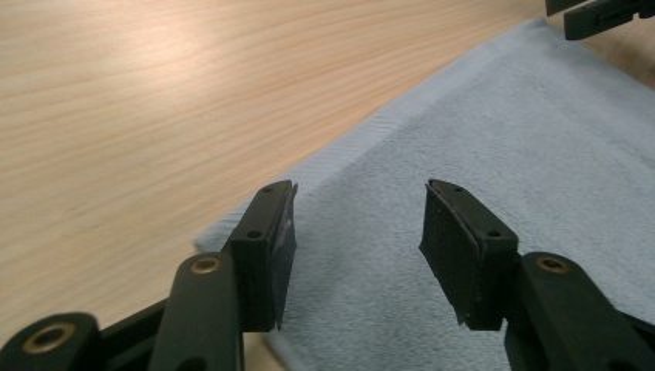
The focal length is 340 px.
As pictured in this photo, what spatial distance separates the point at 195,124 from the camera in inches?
6.12

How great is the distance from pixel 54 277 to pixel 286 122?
111 mm

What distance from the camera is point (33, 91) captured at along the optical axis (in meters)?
0.14

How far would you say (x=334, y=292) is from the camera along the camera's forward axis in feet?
0.42

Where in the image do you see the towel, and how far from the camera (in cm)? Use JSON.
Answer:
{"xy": [501, 132], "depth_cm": 20.6}

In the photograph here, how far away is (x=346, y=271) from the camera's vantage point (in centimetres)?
13.4

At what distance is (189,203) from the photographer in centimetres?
13.4

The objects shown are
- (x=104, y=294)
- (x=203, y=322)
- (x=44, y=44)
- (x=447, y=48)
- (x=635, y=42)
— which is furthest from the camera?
(x=635, y=42)

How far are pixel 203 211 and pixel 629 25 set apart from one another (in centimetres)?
47.7

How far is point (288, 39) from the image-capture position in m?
0.21

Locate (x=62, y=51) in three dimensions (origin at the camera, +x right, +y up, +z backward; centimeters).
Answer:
(-12.7, 6.4, -16.0)

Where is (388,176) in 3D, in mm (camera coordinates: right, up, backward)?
(31, 4, -165)

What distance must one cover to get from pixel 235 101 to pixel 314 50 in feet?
0.23

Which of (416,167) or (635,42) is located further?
(635,42)

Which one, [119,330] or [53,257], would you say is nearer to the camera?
[119,330]

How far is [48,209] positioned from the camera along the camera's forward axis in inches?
4.70

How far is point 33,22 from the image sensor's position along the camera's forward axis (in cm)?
16.6

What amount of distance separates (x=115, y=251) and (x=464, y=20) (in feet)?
0.98
